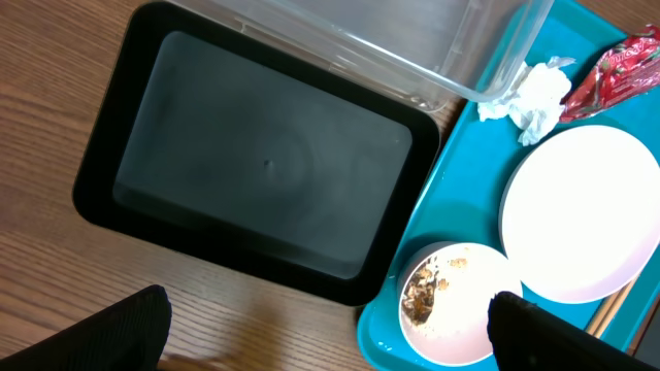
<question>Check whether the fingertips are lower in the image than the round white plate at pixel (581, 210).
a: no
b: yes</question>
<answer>b</answer>
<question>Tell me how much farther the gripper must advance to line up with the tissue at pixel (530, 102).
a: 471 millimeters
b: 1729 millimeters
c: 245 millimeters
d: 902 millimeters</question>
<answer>c</answer>
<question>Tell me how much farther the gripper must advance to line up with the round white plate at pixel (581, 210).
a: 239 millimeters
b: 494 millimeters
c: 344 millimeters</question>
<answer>a</answer>
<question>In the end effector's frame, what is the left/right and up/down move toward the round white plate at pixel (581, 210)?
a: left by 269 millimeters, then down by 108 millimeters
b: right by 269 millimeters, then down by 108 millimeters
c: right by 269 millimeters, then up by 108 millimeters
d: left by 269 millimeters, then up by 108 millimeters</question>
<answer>b</answer>
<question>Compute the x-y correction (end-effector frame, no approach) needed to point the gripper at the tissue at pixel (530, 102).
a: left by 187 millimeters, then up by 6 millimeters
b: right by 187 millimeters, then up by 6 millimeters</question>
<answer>b</answer>
